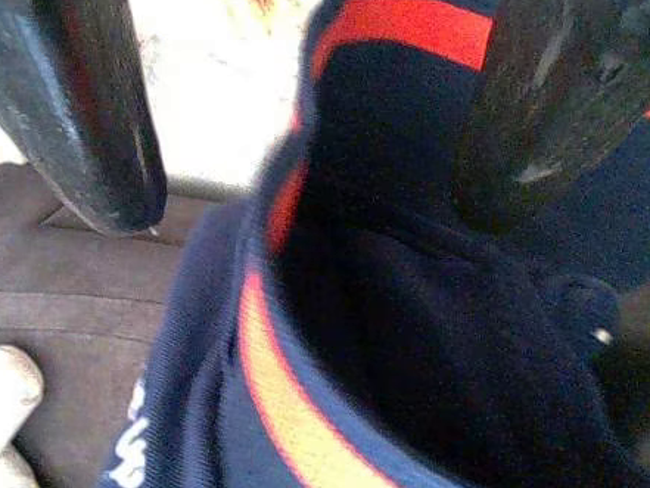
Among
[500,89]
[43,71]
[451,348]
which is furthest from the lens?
[451,348]

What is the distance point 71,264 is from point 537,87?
2.130 feet

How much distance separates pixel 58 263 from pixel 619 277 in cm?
63.3

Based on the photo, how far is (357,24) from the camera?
98 mm

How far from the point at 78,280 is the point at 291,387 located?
0.606 meters

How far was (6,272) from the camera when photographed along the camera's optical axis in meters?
0.635

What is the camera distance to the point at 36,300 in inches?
23.71

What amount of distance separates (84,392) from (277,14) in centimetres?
48.9

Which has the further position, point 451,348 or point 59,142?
point 451,348

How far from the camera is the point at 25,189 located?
0.778 m

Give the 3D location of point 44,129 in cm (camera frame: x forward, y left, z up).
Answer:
(6.2, 3.0, 1.2)

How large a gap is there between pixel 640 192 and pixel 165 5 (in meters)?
0.744

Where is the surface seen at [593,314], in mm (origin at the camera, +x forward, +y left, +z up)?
(111, -49, -13)

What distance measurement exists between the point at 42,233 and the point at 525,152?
2.336 feet

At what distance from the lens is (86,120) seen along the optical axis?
0.206 ft

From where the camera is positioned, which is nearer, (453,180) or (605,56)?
(605,56)

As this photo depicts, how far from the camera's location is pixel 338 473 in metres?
0.072

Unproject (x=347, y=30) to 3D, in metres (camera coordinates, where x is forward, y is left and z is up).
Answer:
(0.097, -0.003, 0.035)

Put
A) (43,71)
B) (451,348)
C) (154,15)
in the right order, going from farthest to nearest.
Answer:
(154,15), (451,348), (43,71)

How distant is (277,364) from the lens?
7.5 cm

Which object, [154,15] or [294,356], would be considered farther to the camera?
[154,15]

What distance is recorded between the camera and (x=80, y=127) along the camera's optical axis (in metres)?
0.063

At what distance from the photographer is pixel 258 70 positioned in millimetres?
769
